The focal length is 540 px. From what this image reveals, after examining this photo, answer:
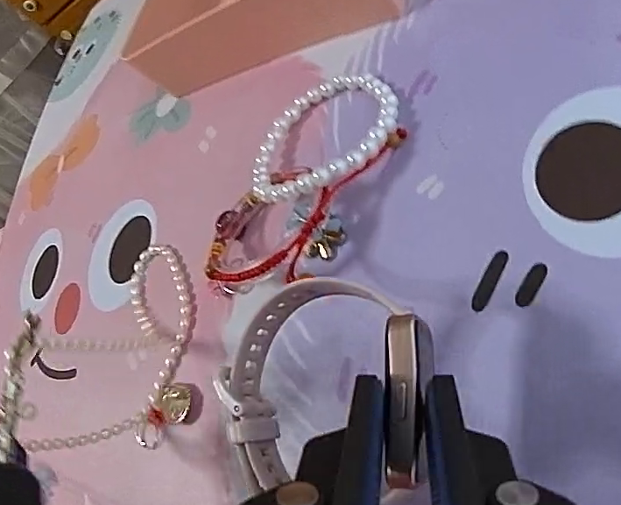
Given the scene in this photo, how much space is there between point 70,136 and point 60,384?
0.224m

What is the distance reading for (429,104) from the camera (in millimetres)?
217

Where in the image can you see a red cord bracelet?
(270,252)

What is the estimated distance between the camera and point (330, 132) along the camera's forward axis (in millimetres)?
244

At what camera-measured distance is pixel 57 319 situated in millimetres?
334

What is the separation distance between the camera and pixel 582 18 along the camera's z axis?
188 mm

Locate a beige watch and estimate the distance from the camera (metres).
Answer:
(405, 393), 0.117 metres

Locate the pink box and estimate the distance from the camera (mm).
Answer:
(261,16), 260 mm

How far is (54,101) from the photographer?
19.55 inches

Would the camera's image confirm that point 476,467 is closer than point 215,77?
Yes

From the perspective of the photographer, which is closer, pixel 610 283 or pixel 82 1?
pixel 610 283

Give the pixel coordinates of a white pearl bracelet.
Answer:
(327,138)

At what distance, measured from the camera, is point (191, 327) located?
25.1cm

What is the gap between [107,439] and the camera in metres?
0.263

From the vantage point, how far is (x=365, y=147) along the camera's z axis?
0.207 meters

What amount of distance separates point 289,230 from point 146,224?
0.365ft

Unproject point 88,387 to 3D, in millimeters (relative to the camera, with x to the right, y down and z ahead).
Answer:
(-131, 76, 287)

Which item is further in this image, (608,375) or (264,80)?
(264,80)

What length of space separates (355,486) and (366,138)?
0.152 metres

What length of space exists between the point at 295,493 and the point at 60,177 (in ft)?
1.311

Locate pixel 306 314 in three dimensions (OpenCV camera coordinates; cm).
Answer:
(-0.2, 2.5, 21.3)
